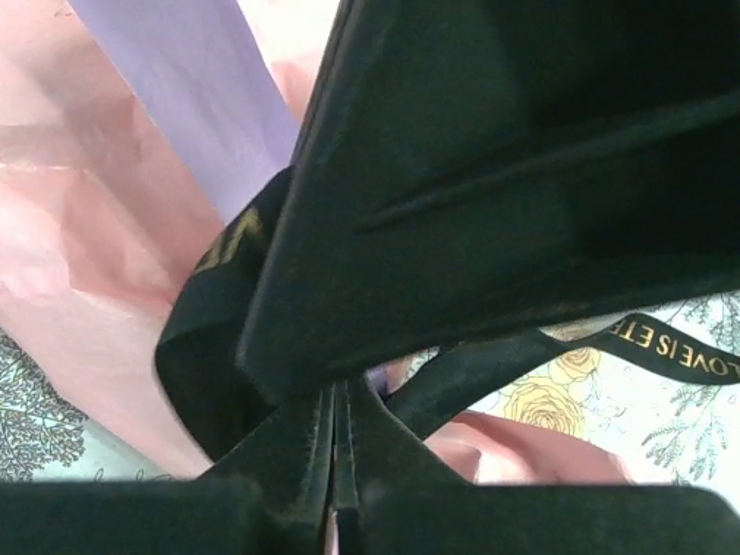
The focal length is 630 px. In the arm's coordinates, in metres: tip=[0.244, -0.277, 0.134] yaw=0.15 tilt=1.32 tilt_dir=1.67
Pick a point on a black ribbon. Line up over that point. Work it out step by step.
Black ribbon: pixel (654, 343)
Going straight down, the gripper lands at: (339, 367)
Gap right in the image ≈ 0.180 m
Gap up in the image ≈ 0.061 m
Image right, in the arm's axes = (cos(yaw), sin(yaw)) = (cos(0.15), sin(0.15)) = (0.989, 0.149)
Image up, in the arm's axes = (-sin(yaw), cos(yaw)) = (-0.149, 0.989)
Move = gap right × image right + gap up × image up = 0.180 × (0.989, 0.149) + 0.061 × (-0.149, 0.989) = (0.169, 0.087) m
New position = tip + move = (0.244, -0.277) + (0.169, 0.087) = (0.413, -0.190) m
Distance to move = √(0.169² + 0.087²) = 0.190 m
Lined up already (within 0.02 m)? 0.190 ≥ 0.02, so no
